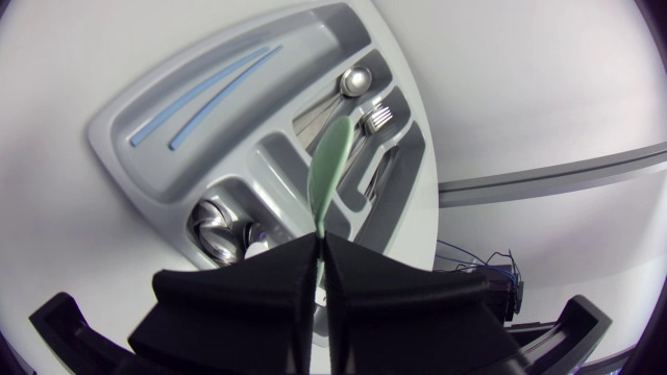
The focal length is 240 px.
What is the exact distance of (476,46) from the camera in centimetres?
46.2

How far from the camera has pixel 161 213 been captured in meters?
0.122

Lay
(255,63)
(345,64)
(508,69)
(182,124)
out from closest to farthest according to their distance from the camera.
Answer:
(182,124), (255,63), (345,64), (508,69)

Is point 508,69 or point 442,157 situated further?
point 442,157

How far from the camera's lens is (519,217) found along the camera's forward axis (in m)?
0.751

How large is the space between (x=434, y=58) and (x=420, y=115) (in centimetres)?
18.9

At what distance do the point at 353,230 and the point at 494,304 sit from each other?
842mm

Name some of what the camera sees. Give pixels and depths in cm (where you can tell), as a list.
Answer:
- fork (377, 117): 35.1 cm
- green spoon (331, 156)
- metal spoon (354, 81): 32.1 cm

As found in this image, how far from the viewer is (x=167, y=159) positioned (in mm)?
155

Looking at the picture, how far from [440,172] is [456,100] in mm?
309

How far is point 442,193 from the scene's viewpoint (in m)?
0.589

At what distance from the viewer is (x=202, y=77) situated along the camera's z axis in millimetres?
178

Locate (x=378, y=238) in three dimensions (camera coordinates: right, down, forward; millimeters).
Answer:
(68, 78, 284)

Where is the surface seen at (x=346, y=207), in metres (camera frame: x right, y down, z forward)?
(0.022, 0.031, 0.227)

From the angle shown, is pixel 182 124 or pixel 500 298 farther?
pixel 500 298

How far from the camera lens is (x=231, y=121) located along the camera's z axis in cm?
20.0

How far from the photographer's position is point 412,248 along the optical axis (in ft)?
1.379

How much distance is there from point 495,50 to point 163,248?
2.470ft
